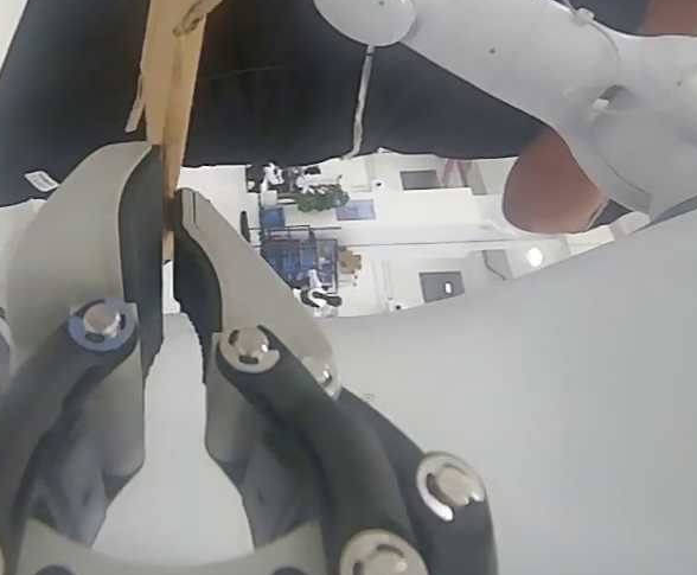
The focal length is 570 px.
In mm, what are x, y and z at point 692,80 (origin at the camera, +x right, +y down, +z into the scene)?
(264, -162, 497)

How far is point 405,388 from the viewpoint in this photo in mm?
399

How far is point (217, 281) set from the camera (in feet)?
0.350

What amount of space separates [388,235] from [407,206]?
366 millimetres

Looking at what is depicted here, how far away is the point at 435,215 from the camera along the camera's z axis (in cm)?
625.1

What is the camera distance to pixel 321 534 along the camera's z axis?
0.238 feet

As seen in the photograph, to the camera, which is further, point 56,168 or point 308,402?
point 56,168

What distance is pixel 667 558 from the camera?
352 mm

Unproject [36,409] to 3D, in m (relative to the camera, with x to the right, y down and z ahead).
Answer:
(-0.042, 0.018, 0.073)

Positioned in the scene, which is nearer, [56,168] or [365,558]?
[365,558]

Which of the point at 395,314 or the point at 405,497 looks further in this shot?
the point at 395,314

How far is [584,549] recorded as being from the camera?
1.186 ft

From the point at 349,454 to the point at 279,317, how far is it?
30mm

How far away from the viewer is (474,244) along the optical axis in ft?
20.594

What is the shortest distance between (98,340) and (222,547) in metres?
0.316

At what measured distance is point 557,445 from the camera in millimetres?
373

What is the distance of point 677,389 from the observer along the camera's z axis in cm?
36.7

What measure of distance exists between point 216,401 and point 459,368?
0.325m

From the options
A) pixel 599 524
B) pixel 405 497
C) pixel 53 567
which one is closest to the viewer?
pixel 53 567

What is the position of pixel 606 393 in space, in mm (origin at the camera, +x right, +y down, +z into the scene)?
(141, 57, 378)

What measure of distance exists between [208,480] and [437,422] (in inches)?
5.76

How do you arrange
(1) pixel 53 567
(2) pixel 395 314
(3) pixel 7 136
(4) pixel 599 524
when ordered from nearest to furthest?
(1) pixel 53 567 → (4) pixel 599 524 → (2) pixel 395 314 → (3) pixel 7 136
